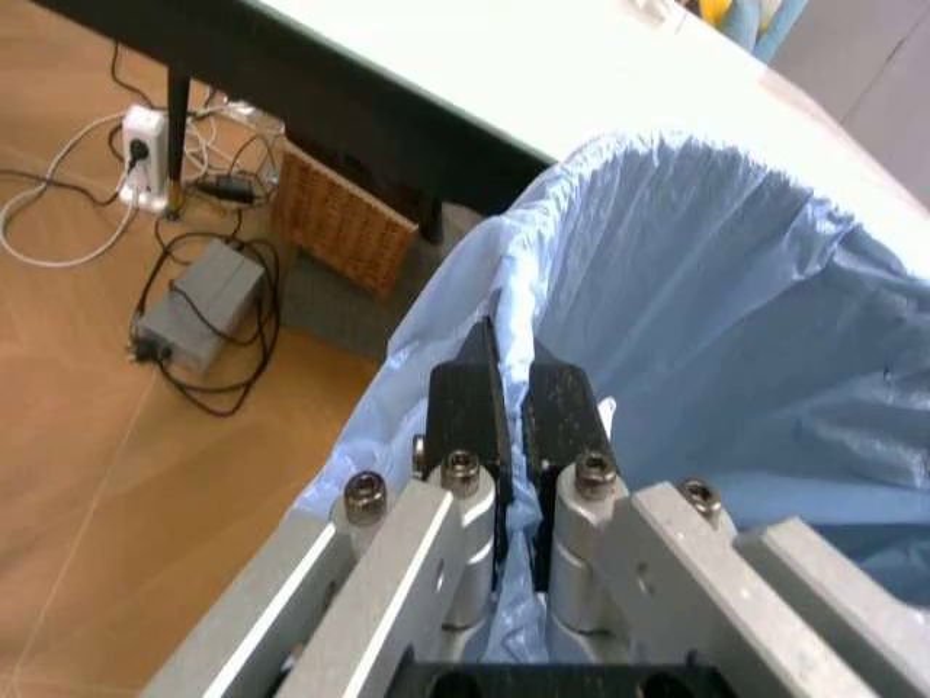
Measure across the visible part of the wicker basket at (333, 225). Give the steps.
Real span ≈ 17.2 cm
Edges: (315, 256), (358, 187)
Span in pixels = √((358 − 315)² + (256 − 187)²) = 81 px
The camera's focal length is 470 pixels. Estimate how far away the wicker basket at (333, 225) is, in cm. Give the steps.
Distance from the camera = focal length × real span ÷ span in pixels = 470 × 17.2 ÷ 81 = 99.8 cm
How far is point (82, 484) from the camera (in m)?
0.777
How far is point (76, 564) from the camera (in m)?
0.719
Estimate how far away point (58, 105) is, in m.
1.178
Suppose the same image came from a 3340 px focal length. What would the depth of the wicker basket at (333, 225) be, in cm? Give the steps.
Distance from the camera = focal length × real span ÷ span in pixels = 3340 × 17.2 ÷ 81 = 709.2 cm
